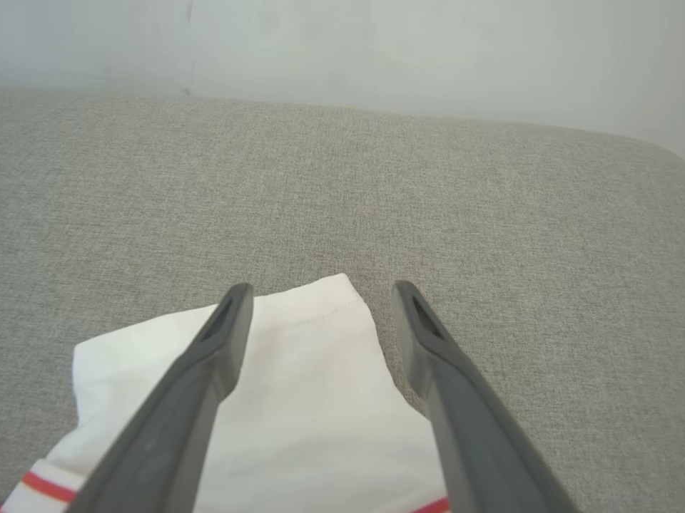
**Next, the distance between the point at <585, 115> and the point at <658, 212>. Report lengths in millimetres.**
around 255 mm

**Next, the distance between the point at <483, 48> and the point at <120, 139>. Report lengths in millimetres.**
around 350 mm

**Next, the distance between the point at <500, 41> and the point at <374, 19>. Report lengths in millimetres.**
around 129 mm

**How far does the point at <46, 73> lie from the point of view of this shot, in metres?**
around 0.416 m

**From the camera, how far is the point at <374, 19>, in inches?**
around 14.1 in

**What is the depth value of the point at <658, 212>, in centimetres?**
around 22.1 cm

